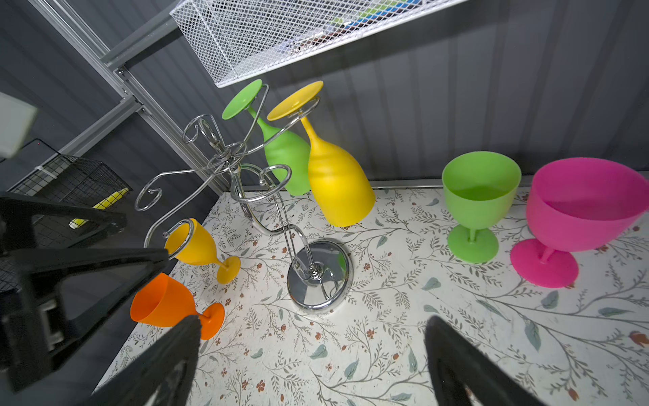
**Would you say the green cup at (x=481, y=176) is left or right of the gripper?**
right

**My fingers vs the pink plastic goblet at (x=575, y=196): how far apart, left to right, in cm? Use signs: + is right.**
+32.2

**What distance along the pointing axis separates the jaws from the pink plastic goblet at (x=575, y=196), in cm?**
18.1

**I need the approach-axis distance from the fingertips to the green cup at (x=481, y=176). [cm]**
24.7

